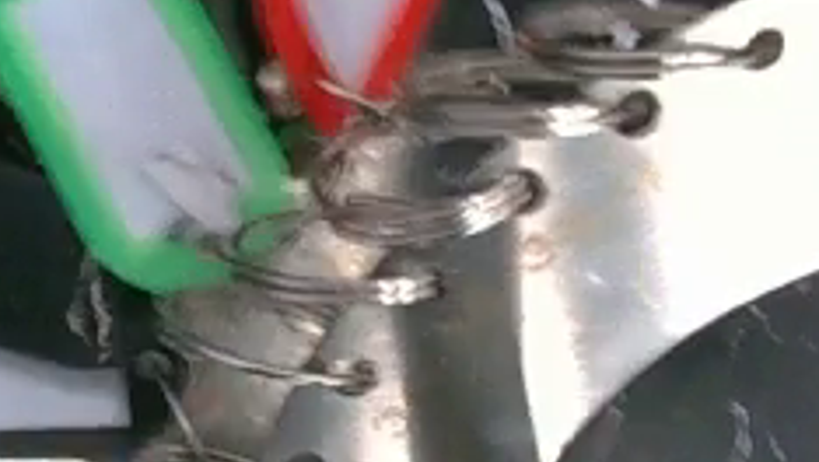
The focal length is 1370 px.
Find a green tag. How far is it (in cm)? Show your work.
Position in the image: (124, 89)
Edge pixels: (27, 129), (215, 28)
Size in the image = sqrt((215 - 27)**2 + (129 - 28)**2) = 213 px
Actual size ~ 2.2 cm
Depth = focal length * actual size / size in the image = 1370 * 2.2 / 213 = 14.2 cm
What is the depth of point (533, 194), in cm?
12.2
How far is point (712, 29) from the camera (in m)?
0.117
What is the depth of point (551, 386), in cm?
13.2
